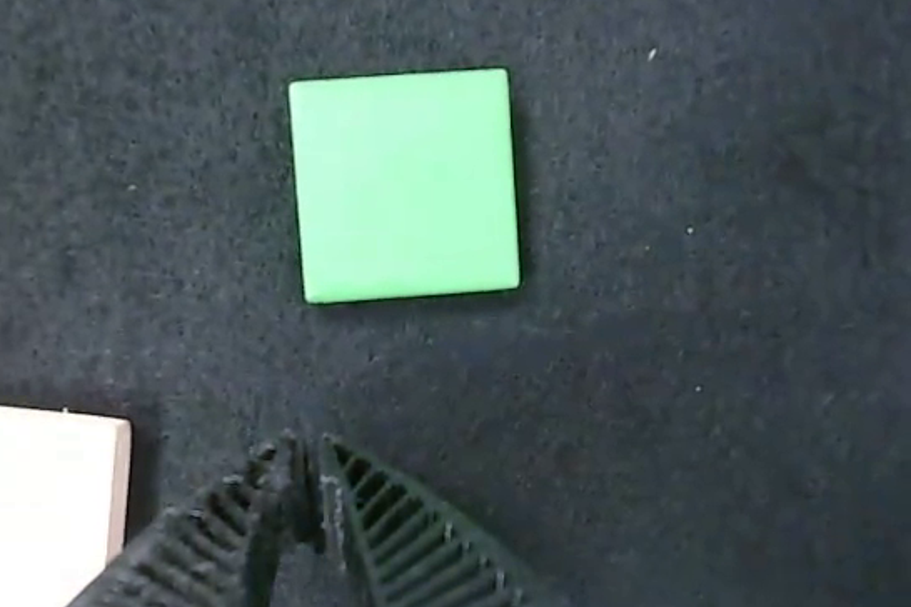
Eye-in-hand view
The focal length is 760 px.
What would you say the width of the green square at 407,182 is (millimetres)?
36 millimetres

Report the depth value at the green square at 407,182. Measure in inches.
4.9 inches

